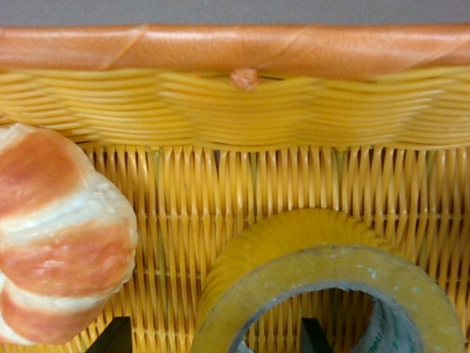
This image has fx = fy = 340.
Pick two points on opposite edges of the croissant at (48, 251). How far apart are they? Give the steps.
True size: about 9.0 cm
Opposite edges: (40, 129), (54, 343)
Size in pixels = sqrt((54 - 40)^2 + (343 - 129)^2) = 214 px
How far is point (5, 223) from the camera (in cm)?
12.4
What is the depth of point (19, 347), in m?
0.183
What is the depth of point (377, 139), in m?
0.151
